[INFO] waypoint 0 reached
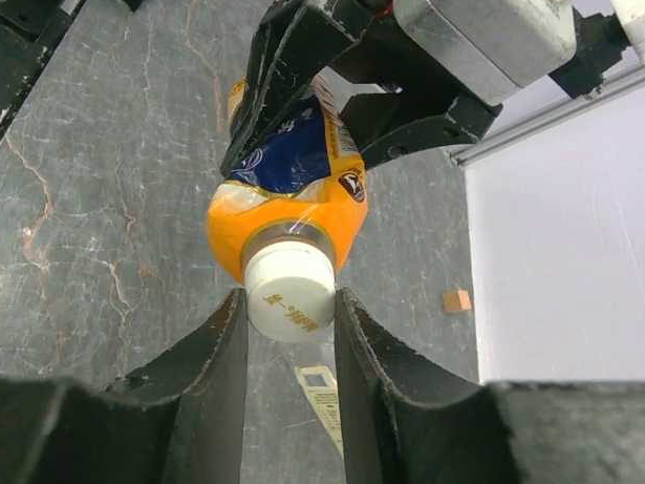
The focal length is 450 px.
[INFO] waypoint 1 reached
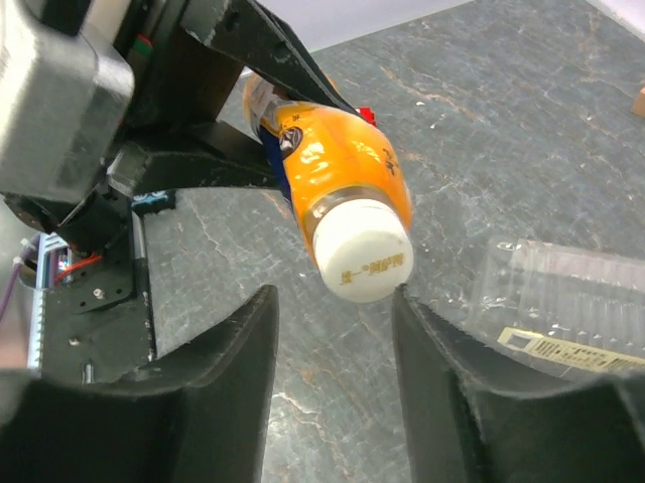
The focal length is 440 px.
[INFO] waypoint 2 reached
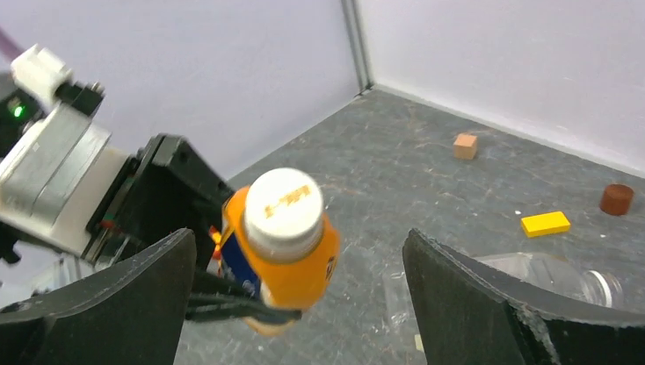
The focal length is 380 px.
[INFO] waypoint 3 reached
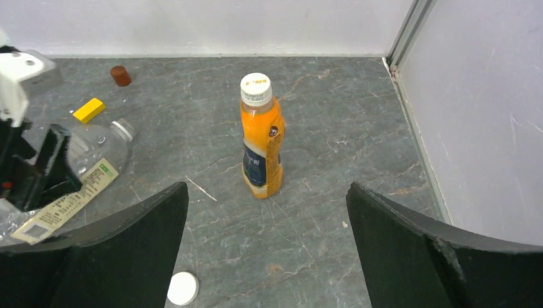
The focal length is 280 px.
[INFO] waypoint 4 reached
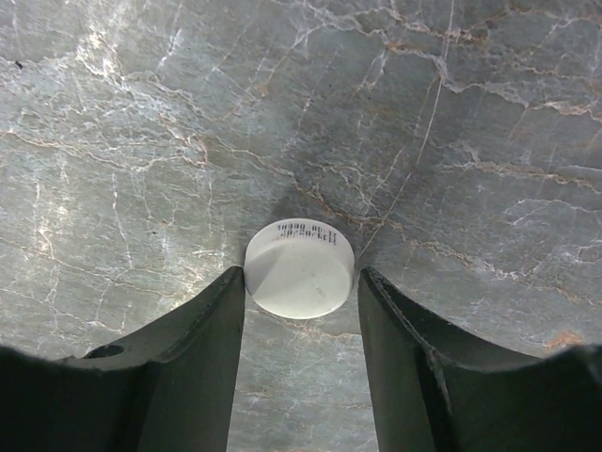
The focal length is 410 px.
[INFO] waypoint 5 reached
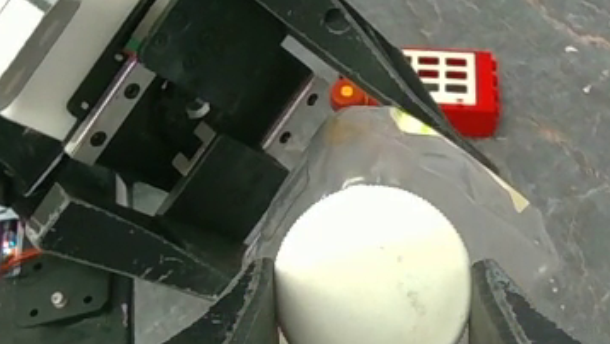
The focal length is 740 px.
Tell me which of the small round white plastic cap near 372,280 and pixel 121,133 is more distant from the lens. pixel 121,133
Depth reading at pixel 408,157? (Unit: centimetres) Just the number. 20.8
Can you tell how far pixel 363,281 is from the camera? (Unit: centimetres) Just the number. 13.2
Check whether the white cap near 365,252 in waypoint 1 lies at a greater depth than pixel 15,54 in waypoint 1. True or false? true
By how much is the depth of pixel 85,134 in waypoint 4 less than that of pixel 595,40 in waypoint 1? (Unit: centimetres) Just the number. 45.9
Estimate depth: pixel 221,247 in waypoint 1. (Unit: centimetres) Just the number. 49.2
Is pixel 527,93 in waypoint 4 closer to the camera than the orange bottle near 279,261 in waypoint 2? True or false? true
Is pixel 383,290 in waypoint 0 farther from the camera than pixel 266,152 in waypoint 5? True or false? true
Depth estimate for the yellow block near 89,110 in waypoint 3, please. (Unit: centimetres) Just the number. 50.7
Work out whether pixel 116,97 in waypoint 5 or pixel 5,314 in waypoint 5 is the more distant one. pixel 5,314 in waypoint 5
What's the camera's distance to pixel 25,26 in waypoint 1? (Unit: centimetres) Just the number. 9.4
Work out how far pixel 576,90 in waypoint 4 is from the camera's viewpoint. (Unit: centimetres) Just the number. 11.0
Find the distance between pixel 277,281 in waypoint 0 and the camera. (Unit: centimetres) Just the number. 13.7
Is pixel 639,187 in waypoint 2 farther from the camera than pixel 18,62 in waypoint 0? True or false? true
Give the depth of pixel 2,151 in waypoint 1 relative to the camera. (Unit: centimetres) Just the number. 10.3
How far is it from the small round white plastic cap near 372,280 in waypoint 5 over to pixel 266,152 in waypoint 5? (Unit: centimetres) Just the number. 18.2
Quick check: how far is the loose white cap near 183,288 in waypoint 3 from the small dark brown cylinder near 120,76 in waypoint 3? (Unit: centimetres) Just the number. 41.4
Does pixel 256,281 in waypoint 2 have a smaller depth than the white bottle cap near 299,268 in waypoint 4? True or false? false
